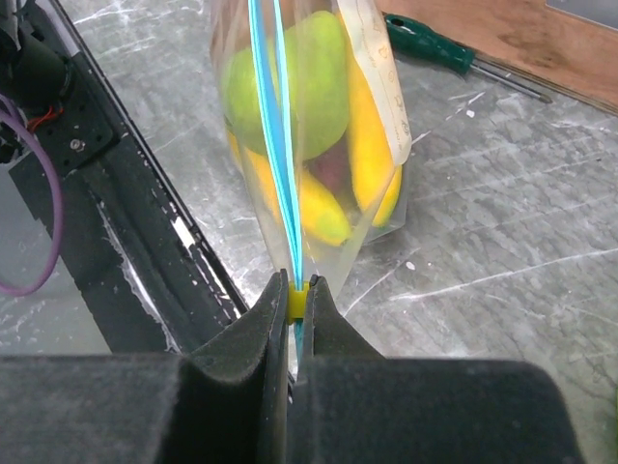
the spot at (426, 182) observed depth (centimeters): 35.5
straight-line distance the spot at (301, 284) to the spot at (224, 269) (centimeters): 25.6
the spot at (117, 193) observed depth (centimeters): 40.4
